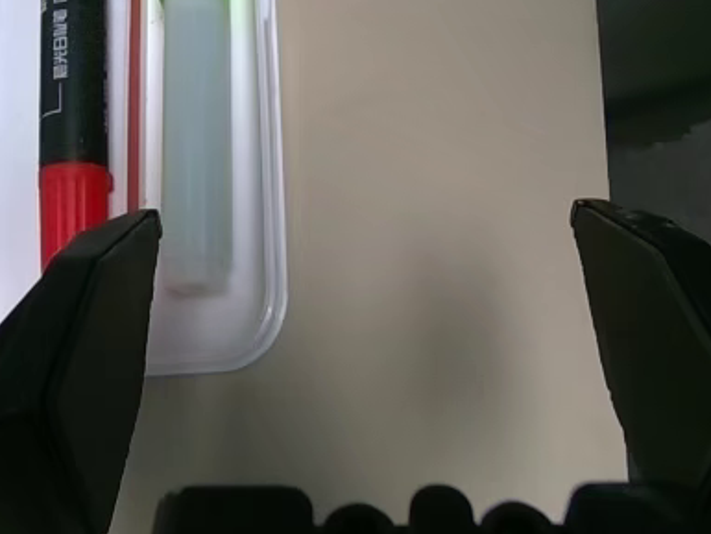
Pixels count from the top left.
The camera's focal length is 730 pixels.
**Question:** Please report how much more distance separates the camera from the surface at (449, 163) than from the surface at (516, 531).
**Answer:** about 13.0 centimeters

**Question:** What is the true 3D distance from the surface at (449, 163) to the surface at (516, 531)?
**Answer:** about 14.0 centimeters

**Question:** What's the camera's distance to the surface at (643, 187)?
**Answer:** about 91.5 centimeters

